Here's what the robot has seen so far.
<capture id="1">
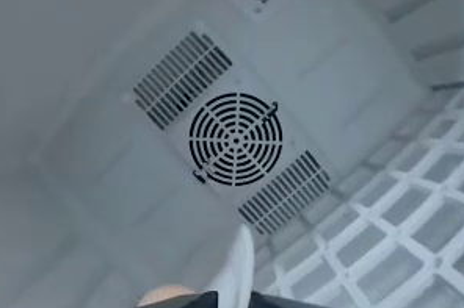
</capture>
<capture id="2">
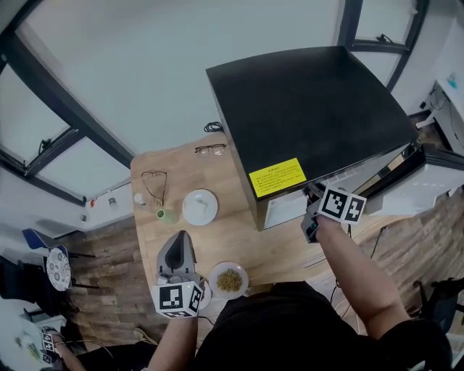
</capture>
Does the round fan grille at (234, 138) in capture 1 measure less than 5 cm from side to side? No
